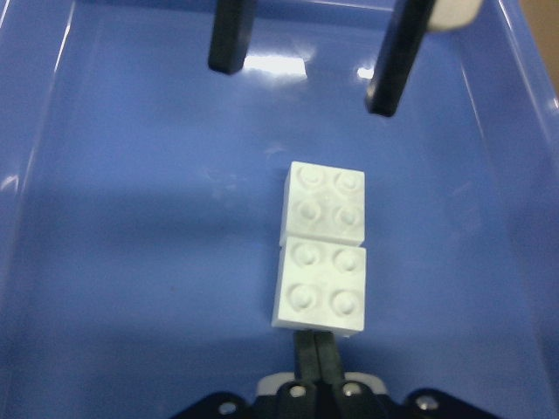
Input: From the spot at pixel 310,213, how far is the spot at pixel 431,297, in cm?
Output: 6.7 cm
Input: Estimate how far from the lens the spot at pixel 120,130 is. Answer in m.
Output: 0.185 m
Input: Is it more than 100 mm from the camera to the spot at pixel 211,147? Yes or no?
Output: yes
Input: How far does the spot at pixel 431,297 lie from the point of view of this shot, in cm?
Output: 17.6 cm
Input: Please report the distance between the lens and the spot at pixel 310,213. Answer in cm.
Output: 16.1 cm
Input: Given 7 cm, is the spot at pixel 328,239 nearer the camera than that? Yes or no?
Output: no
